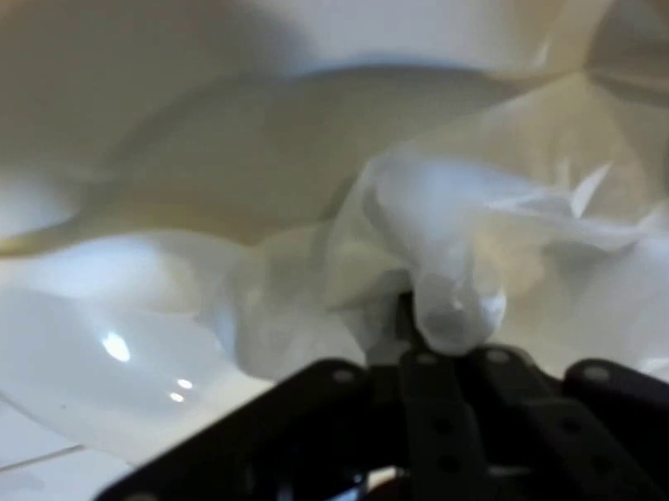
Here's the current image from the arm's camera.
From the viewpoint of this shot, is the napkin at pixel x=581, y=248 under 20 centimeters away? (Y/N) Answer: Y.
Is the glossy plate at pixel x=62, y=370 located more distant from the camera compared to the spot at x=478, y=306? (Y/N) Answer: Y.
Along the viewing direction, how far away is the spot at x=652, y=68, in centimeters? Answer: 14.7 centimeters.
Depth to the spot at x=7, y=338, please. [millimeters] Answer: 181 millimeters.
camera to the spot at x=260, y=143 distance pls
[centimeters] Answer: 15.0 centimeters.
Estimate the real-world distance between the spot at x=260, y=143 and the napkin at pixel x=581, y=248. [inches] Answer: 3.5 inches.
